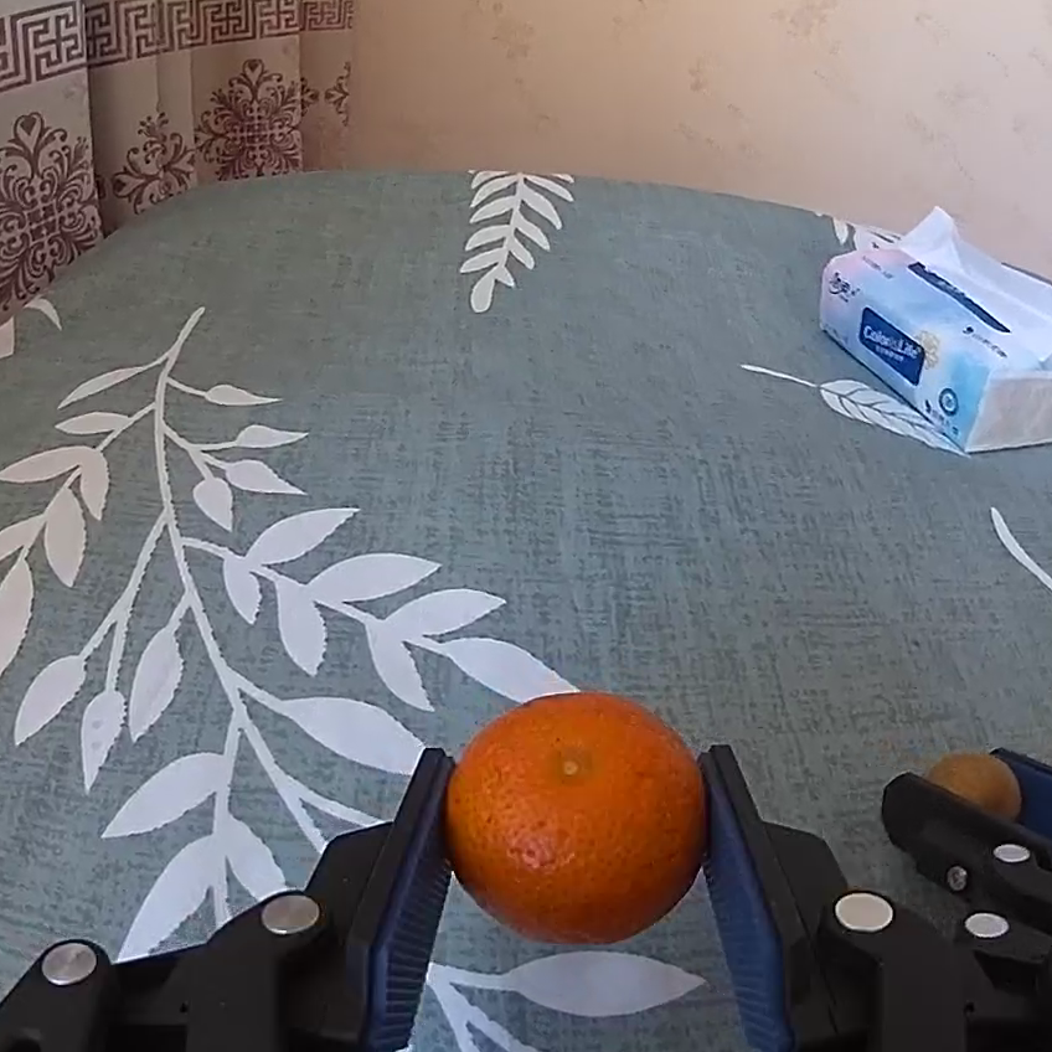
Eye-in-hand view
[request] Seen from the camera, is the motion left or right when the hand shifts sideways from where the orange located at [573, 804] is to where the tissue pack is?
[A] left
[B] right
[reply] B
[request] If the arm on the image's left takes whichever of the two is further left, which does it take, the orange located at [573, 804] or the tissue pack?
[A] the tissue pack
[B] the orange
[reply] B
[request] Of the tissue pack and the orange located at [573, 804], is the tissue pack the one that isn't nearer the camera?
[A] no
[B] yes
[reply] B
[request] If the arm's fingers were set just wide enough for the orange located at [573, 804], would they be too wide for the tissue pack?
[A] yes
[B] no
[reply] B
[request] Would you advise leaving a bigger empty area for the orange located at [573, 804] than for the tissue pack on a desk?
[A] yes
[B] no
[reply] B
